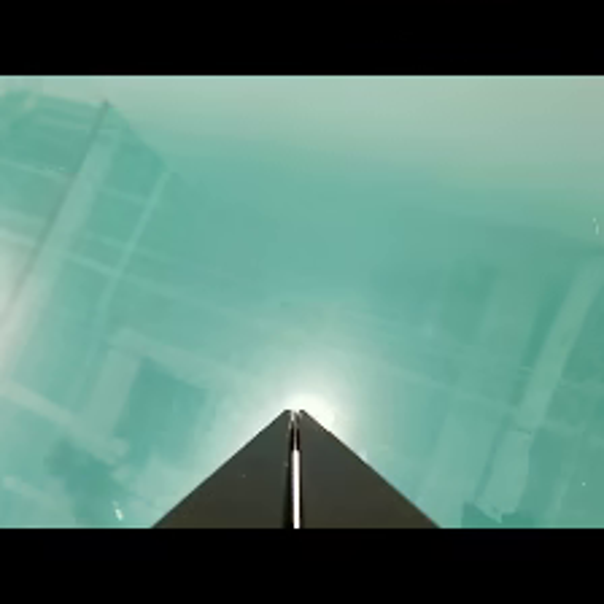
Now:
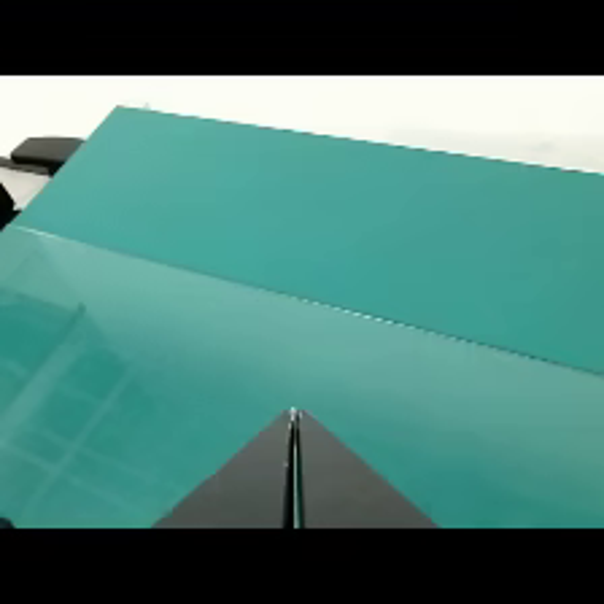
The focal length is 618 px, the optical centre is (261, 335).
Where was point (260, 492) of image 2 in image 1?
on the gripper
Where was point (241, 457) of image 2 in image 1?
on the gripper
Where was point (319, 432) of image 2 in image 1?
on the gripper
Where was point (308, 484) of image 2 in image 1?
on the gripper
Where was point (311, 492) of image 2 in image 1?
on the gripper
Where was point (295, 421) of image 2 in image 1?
on the gripper
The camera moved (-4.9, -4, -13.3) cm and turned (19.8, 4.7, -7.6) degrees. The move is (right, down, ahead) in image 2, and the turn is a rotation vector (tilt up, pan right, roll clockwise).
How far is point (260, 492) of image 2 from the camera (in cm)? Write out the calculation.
Match in image 1: it moves with the camera, so can't triangulate
Estimated depth ≈ 11.7 cm
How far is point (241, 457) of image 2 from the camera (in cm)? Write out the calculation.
Match in image 1: it moves with the camera, so can't triangulate
Estimated depth ≈ 13.4 cm
